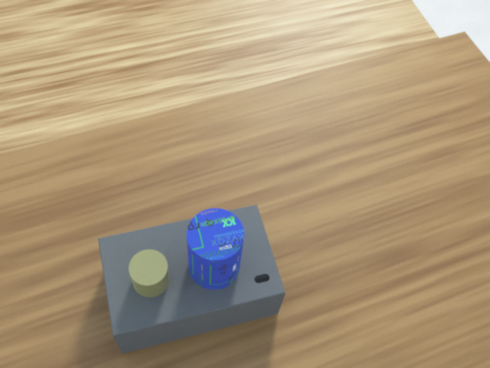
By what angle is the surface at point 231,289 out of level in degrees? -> 1°
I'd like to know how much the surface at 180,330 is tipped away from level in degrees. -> 90°
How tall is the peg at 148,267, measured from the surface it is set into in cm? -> 1.6 cm
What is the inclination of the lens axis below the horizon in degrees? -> 59°
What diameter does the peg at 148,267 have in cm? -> 1.8 cm
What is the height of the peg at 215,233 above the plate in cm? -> 3.6 cm
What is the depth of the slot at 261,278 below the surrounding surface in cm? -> 0.5 cm
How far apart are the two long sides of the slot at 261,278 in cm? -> 0.4 cm
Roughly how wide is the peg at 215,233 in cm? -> 2.5 cm
